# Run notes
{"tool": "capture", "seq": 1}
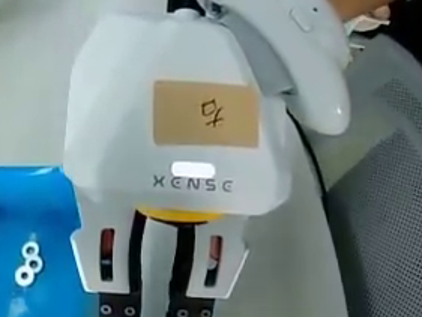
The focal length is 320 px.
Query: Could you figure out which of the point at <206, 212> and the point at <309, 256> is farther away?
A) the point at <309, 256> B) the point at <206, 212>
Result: A) the point at <309, 256>
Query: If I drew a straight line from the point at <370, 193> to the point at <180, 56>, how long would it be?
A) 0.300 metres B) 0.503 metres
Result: A) 0.300 metres
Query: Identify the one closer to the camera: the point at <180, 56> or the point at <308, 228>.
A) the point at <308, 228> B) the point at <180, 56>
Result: B) the point at <180, 56>
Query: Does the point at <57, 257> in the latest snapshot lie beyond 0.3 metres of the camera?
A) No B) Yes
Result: A) No
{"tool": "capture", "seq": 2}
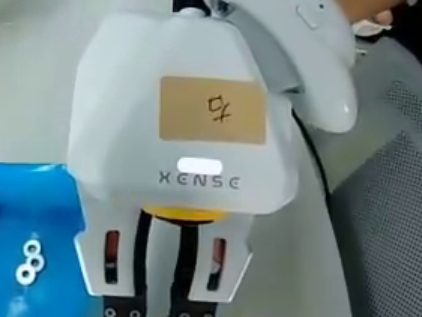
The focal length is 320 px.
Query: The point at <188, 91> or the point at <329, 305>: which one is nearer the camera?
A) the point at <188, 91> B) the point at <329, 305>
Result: A) the point at <188, 91>
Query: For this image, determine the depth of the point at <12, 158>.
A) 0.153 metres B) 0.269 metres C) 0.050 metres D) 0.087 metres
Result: B) 0.269 metres
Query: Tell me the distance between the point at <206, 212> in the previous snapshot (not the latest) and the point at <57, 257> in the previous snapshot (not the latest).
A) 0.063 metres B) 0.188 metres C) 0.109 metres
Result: B) 0.188 metres
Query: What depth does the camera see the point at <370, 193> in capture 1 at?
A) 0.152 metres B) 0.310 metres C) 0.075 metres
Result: B) 0.310 metres
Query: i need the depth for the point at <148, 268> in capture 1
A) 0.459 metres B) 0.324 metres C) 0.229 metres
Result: C) 0.229 metres
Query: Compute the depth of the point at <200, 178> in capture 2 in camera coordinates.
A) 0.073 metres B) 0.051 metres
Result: A) 0.073 metres
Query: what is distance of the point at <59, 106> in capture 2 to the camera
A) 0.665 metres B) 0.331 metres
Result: B) 0.331 metres
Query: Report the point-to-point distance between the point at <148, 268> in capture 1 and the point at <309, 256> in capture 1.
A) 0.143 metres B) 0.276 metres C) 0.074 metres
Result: A) 0.143 metres
